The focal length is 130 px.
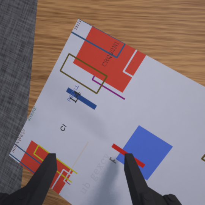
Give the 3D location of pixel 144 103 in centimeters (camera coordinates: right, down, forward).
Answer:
(4.8, 0.1, 15.0)

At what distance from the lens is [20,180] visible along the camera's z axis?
186mm

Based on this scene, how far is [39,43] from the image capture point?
16.5 centimetres

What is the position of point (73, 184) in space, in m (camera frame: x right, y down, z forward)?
(-0.038, 0.108, 0.171)

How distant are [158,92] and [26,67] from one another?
6.66 inches

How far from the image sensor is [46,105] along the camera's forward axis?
0.170m

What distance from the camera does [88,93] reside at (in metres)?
0.159

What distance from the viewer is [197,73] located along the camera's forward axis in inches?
5.49

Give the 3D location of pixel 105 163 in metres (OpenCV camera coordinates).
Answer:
(0.004, 0.075, 0.162)

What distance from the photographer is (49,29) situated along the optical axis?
16.2 centimetres

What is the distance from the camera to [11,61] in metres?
0.175

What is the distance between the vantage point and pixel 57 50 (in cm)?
16.2

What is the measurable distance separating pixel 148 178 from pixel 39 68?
0.626 ft

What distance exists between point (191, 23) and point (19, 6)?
0.208m

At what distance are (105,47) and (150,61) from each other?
0.053 m

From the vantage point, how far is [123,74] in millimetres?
151

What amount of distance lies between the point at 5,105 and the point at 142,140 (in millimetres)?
190
